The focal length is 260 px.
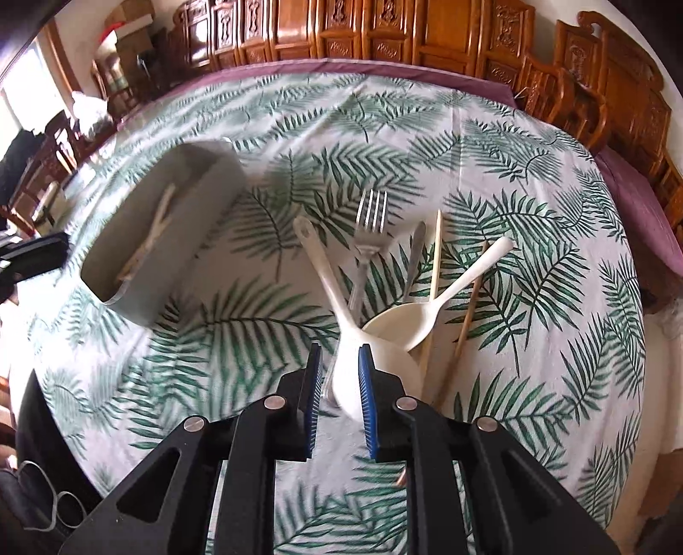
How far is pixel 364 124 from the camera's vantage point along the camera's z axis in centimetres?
31.4

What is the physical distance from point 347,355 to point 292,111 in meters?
0.392

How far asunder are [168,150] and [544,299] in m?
0.445

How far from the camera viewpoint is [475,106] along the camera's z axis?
0.344 metres

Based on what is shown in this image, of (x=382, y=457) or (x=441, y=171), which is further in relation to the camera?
(x=441, y=171)

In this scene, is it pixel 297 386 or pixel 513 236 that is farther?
pixel 513 236

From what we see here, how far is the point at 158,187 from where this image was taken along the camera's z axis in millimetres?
257

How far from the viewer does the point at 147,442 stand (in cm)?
15.0

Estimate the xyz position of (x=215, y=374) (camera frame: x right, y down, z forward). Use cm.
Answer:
(-9.5, 6.6, 17.8)

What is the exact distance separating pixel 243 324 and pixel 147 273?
96mm

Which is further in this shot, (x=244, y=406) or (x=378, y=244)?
(x=378, y=244)

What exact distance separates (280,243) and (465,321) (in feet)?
0.548

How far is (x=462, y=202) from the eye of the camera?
0.772 feet

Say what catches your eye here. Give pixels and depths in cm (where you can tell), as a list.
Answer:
- metal fork [369,226]: 22.5 cm
- white spoon [376,367]

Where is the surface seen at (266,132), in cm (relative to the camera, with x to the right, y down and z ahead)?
(-10.8, -22.9, 32.7)

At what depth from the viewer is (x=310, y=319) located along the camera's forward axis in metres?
0.193

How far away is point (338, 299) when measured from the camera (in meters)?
0.194

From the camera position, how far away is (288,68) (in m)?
0.814
